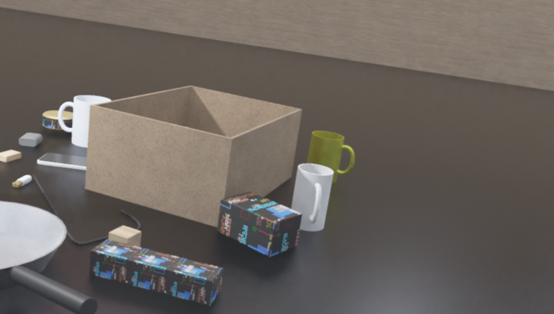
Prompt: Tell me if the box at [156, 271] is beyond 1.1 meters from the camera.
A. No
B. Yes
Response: A

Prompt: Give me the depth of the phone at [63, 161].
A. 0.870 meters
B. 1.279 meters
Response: B

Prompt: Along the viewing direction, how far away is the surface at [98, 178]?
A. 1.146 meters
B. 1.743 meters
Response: A

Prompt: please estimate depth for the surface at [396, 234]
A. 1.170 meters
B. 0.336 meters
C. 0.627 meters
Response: A

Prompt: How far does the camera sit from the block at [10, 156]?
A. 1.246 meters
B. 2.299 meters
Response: A

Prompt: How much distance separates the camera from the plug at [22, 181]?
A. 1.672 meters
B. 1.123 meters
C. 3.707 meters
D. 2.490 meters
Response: B

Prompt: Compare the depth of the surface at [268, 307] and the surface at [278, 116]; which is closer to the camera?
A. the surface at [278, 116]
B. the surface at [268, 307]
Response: B

